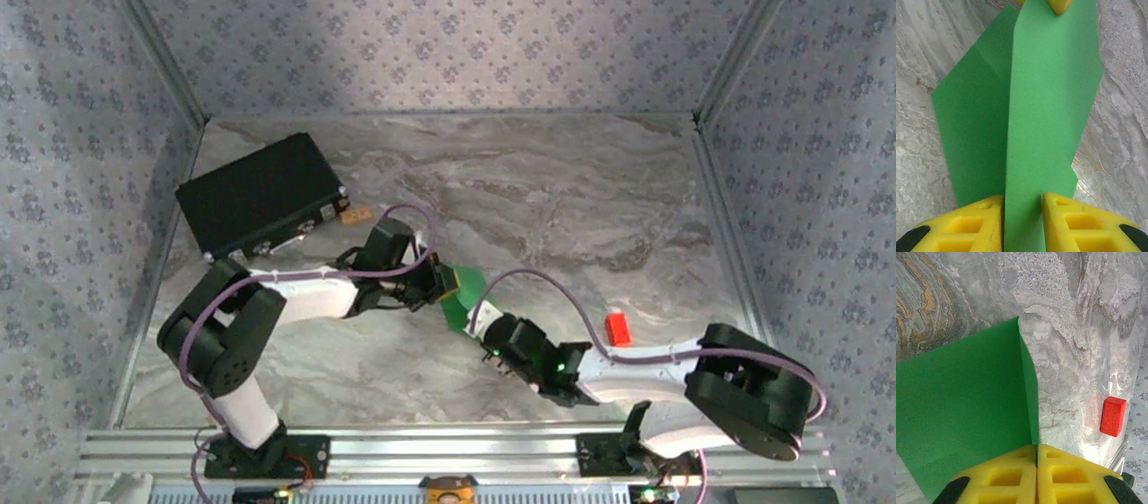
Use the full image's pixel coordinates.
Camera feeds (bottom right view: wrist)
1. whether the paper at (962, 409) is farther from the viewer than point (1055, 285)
no
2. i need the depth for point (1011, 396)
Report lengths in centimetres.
14
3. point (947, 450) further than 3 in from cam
yes
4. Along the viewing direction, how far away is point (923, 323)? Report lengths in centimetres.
10
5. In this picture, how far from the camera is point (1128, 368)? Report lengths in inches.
17
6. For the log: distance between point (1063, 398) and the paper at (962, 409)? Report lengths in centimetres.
13
